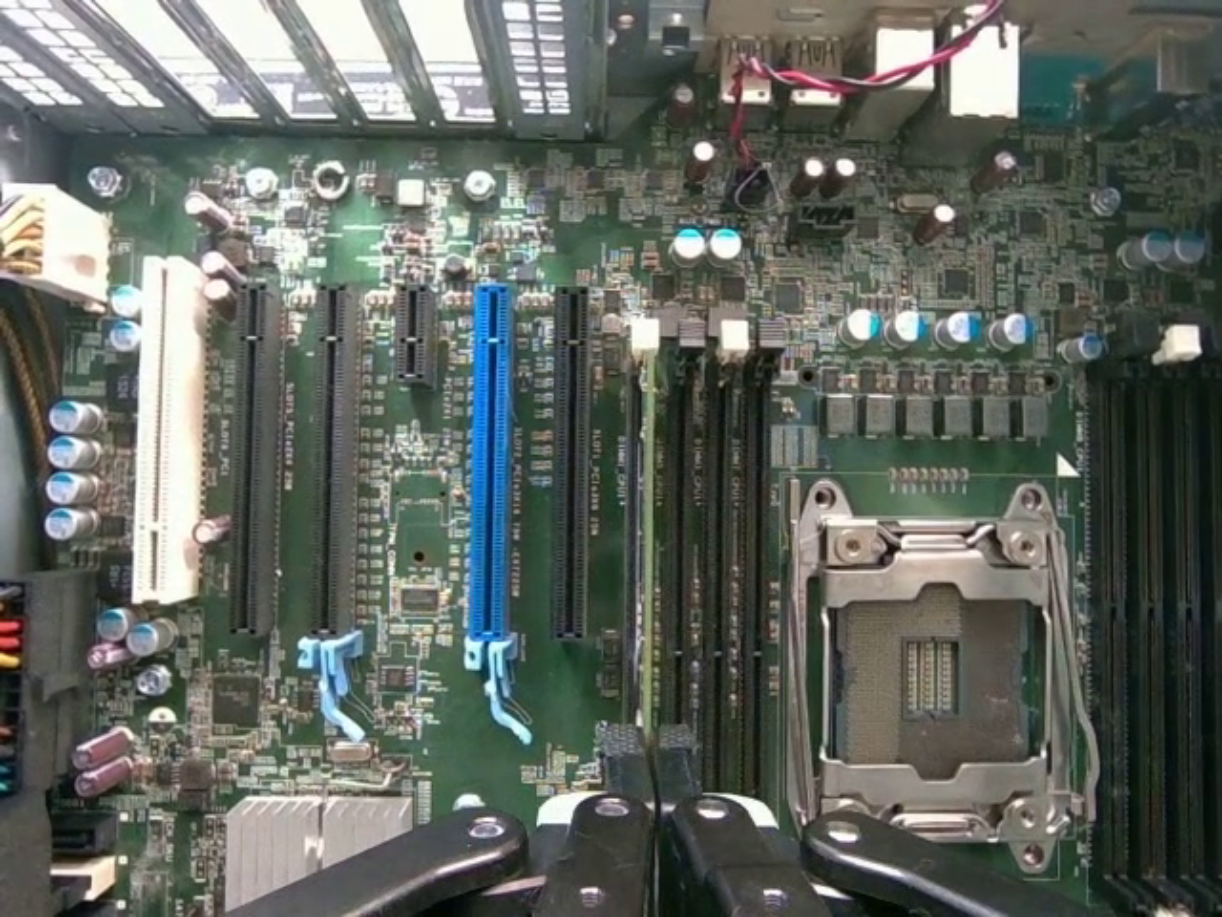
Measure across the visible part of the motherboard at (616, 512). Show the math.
Physical size ≈ 27.0 cm
Endpoints: (62, 518), (1089, 507)
Size in pixels = √((1089 − 62)² + (518 − 507)²) = 1027 px
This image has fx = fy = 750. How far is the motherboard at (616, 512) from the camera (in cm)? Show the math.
Distance from the camera = focal length × physical size ÷ size in pixels = 750 × 27.0 ÷ 1027 = 19.7 cm
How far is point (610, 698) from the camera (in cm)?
19.9
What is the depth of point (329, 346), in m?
0.193
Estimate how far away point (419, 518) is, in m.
0.199
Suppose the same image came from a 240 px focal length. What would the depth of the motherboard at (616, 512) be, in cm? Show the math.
Distance from the camera = focal length × physical size ÷ size in pixels = 240 × 27.0 ÷ 1027 = 6.3 cm
